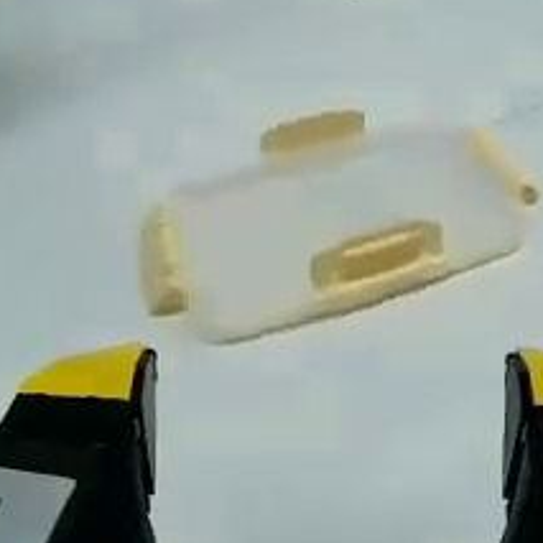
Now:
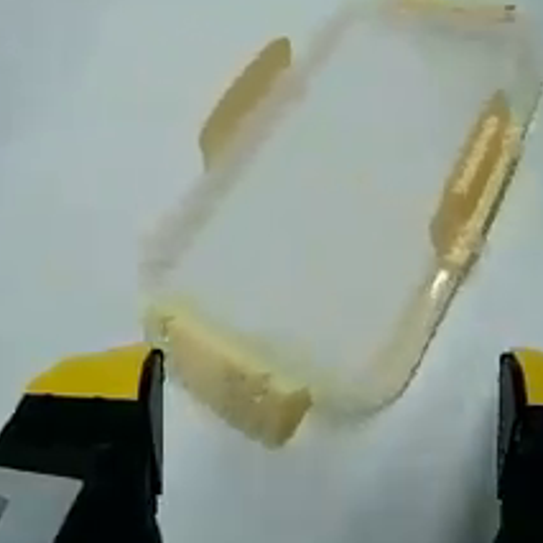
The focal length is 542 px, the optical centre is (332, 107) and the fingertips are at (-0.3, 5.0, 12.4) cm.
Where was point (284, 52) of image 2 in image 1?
[358, 121]
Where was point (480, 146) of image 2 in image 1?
[391, 239]
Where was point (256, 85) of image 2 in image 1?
[323, 129]
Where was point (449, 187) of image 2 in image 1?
[344, 247]
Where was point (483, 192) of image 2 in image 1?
[379, 271]
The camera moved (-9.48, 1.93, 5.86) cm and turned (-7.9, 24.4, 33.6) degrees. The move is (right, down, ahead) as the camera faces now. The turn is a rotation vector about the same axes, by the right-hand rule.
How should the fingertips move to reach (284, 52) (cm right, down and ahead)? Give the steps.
Same point in image 1: (358, 121)
Lens distortion: small
With the camera's turn undone = (358, 121) rotated by (7.9, -24.4, -33.6) degrees = (111, 100)
Disparity in x = 111 − 284 = -173 px
Pixels from centre = 111 − 332 = -221 px
Depth = (focal length × move right − pixels from centre × move ahead) / disparity = (542 × (-9.48) − (-221) × 5.86) / (-173) = (-5138.16 − (-1295.06)) / (-173) = -3843.1 / (-173) = 22.2 cm
Right of the camera = (x − centre x) × depth / focal length = (284 − 332) × 22.2 / 542 = -2.0 cm
Down from the camera = (y − centre y) × depth / focal length = (52 − 107) × 22.2 / 542 = -2.3 cm
From the fingertips = (right, down, depth) − fingertips = (-2.0, -2.3, 22.2) − (-0.3, 5.0, 12.4) = (-1.7, -7.3, 9.8) cm
Between the fingers? no
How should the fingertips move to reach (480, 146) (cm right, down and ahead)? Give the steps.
Same point in image 1: (391, 239)
Lens distortion: small
With the camera's turn undone = (391, 239) rotated by (7.9, -24.4, -33.6) degrees = (212, 179)
Disparity in x = 212 − 480 = -268 px
Pixels from centre = 212 − 332 = -120 px
Depth = (focal length × move right − pixels from centre × move ahead) / disparity = (542 × (-9.48) − (-120) × 5.86) / (-268) = (-5138.16 − (-703.2)) / (-268) = -4434.96 / (-268) = 16.5 cm
Right of the camera ≈ 4.7 cm
Down from the camera ≈ 1.2 cm
From the fingertips = (right, down, depth) − fingertips = (4.7, 1.2, 16.5) − (-0.3, 5.0, 12.4) = (5.0, -3.8, 4.1) cm
Between the fingers? no
